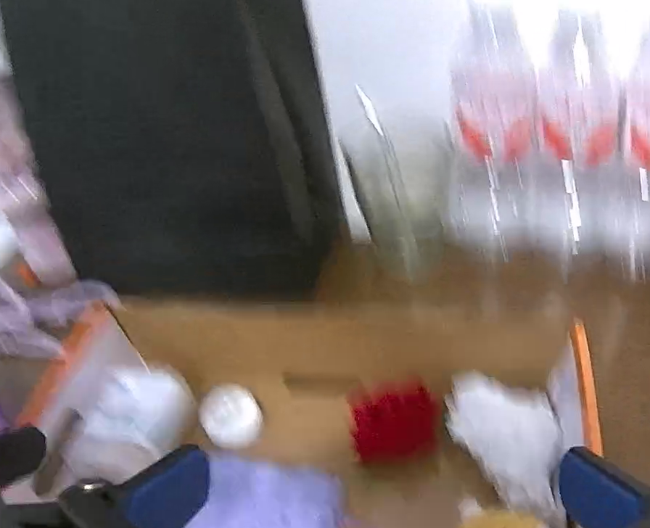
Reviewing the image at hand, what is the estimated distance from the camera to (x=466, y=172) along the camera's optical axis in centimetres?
41.5

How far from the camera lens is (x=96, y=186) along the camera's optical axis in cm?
44.4

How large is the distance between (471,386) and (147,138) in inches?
11.85

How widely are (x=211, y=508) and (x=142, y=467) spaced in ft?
0.18

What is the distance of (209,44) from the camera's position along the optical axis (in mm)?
339

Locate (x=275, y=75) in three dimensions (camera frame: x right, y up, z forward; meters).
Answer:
(-0.036, 0.130, 0.358)

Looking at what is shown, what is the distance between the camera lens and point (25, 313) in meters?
0.51

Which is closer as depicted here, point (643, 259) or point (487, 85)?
point (487, 85)

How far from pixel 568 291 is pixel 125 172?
37.7 centimetres

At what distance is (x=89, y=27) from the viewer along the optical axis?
14.16 inches

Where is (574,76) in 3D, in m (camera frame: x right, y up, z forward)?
(0.175, 0.141, 0.344)

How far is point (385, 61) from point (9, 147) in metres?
0.37

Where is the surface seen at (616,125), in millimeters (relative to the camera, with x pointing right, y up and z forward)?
(205, 106, 339)

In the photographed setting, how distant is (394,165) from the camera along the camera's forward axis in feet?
1.48

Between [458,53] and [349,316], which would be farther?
[458,53]

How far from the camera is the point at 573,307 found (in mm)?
393

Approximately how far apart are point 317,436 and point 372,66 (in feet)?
0.97

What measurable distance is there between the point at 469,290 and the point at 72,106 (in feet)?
1.20

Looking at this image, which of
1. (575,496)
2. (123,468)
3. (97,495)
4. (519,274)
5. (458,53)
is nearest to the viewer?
(97,495)

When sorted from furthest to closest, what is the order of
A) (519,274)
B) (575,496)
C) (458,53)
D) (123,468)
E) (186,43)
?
1. (519,274)
2. (458,53)
3. (186,43)
4. (123,468)
5. (575,496)

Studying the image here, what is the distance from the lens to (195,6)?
1.071 feet

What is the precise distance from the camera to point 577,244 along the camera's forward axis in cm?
44.4

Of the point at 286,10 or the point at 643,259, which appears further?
the point at 643,259
